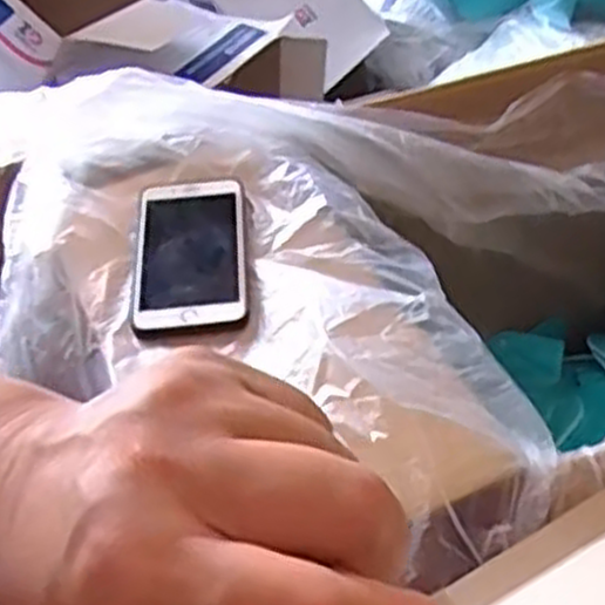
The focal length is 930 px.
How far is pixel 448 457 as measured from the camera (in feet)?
1.73

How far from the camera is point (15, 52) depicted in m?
1.26

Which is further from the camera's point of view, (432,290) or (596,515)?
(432,290)

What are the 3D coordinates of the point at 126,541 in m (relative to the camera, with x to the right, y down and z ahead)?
(-0.036, 0.049, 0.193)

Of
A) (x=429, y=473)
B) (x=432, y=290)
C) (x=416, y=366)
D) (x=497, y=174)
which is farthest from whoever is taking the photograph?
(x=497, y=174)

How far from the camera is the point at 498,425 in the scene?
56.6cm

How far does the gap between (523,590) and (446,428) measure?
12.4 centimetres

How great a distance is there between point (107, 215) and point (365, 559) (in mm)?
563

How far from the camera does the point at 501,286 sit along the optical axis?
1.08 m

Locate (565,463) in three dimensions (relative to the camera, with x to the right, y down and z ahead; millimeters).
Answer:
(162, 99, 562)

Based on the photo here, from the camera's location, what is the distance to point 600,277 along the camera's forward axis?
115.6 centimetres

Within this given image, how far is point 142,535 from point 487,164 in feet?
2.34

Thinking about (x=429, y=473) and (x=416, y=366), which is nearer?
(x=429, y=473)

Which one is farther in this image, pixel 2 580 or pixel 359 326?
pixel 359 326

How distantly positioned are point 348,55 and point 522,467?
1.24 m

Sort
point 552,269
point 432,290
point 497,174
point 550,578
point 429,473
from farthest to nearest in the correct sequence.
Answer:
point 552,269 > point 497,174 > point 432,290 > point 429,473 > point 550,578

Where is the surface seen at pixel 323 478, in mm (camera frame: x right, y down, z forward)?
(4, 38, 199)

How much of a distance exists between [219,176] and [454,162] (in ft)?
0.72

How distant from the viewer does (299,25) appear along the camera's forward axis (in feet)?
5.37

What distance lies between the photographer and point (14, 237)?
0.67m

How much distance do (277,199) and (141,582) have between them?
57.2cm

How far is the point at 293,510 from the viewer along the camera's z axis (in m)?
0.20

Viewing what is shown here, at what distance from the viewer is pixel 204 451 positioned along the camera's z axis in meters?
0.20
